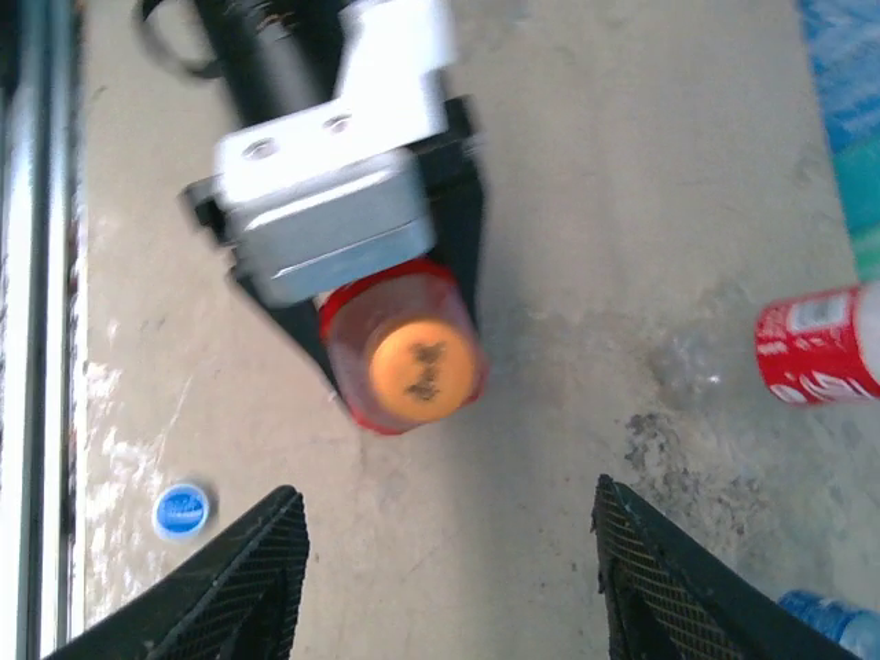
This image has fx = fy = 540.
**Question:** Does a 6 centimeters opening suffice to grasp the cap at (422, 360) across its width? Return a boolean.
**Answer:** true

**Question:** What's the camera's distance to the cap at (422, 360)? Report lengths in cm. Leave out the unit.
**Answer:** 14.4

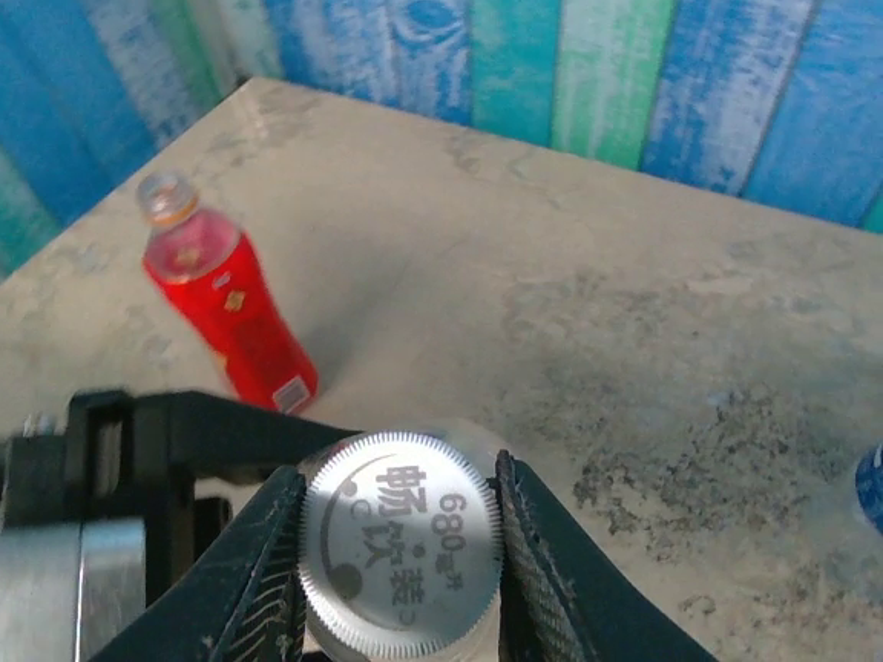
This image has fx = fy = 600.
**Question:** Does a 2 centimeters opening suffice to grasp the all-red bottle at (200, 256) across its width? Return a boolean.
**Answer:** false

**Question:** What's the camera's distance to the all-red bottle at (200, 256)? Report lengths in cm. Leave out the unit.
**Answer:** 33.6

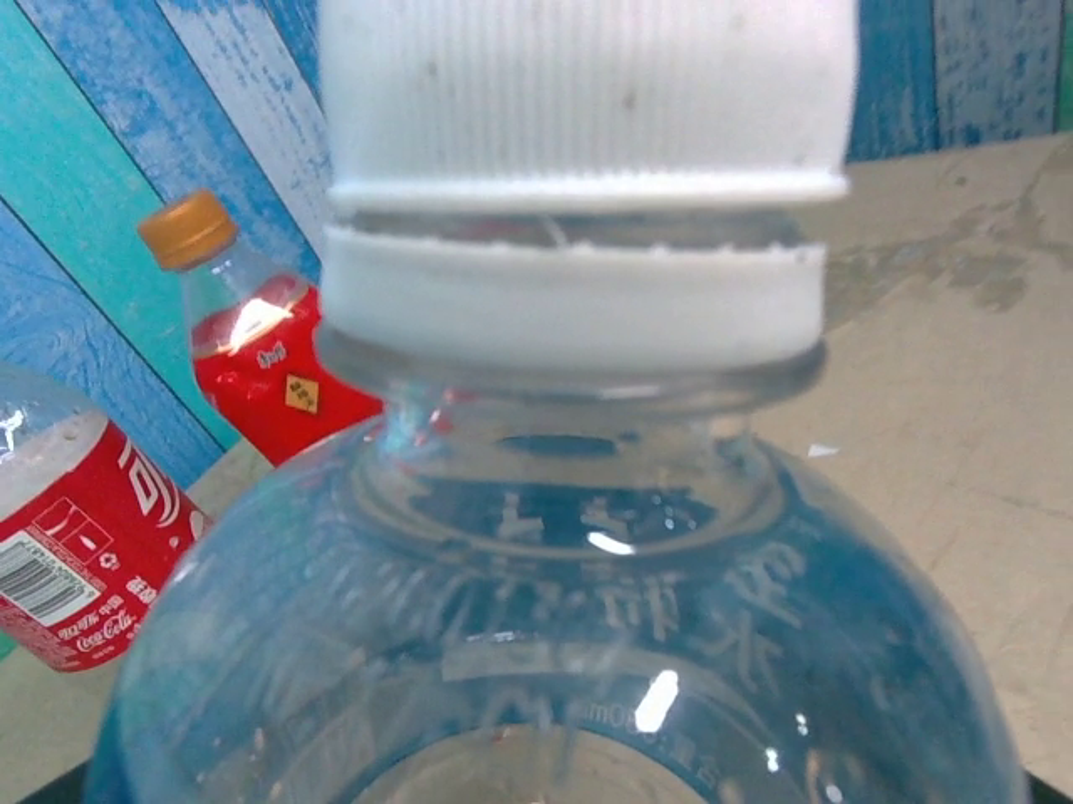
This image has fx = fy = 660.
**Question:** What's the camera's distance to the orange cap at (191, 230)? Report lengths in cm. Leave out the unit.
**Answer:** 22.8

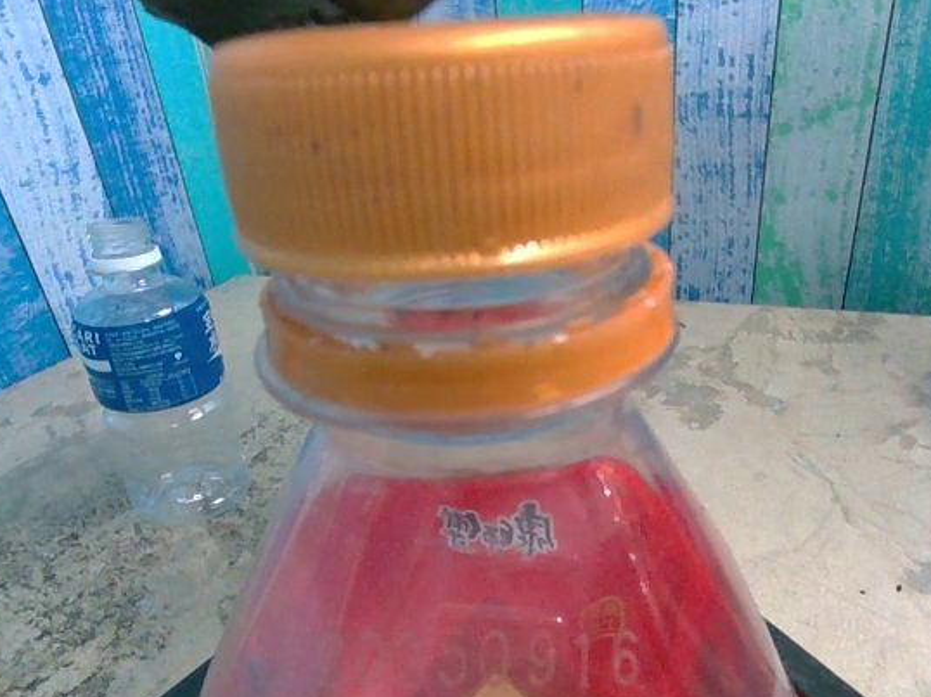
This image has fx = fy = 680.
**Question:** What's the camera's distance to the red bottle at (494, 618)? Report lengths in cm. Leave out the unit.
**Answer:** 6.2

